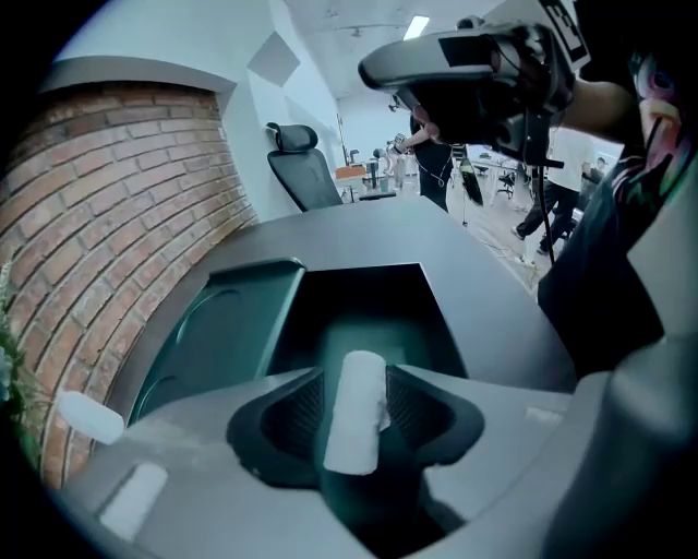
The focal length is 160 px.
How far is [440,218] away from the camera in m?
0.356

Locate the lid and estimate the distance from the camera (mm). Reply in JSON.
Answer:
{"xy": [213, 333], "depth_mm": 114}

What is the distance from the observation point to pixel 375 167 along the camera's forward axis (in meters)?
3.126

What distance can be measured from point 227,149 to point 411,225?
0.878 meters

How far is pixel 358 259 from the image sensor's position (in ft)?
0.905

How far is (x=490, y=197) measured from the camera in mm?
2215

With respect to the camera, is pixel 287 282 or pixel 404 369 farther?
pixel 287 282

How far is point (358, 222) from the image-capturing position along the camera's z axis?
40.7 centimetres

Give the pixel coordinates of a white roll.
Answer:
(354, 420)

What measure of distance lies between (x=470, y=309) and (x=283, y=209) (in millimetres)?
881

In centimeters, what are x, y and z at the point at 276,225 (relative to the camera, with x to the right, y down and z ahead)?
(-26.2, -19.7, 52.0)

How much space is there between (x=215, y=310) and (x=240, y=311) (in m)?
0.037

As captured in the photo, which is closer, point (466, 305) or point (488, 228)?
point (466, 305)

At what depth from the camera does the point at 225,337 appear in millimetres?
110

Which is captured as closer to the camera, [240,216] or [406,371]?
[406,371]

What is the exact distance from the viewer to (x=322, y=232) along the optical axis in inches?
15.55

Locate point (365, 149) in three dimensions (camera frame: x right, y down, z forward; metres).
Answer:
(0.279, -2.790, 2.868)

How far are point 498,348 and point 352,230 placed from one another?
33.9 cm

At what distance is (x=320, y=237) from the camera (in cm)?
37.2
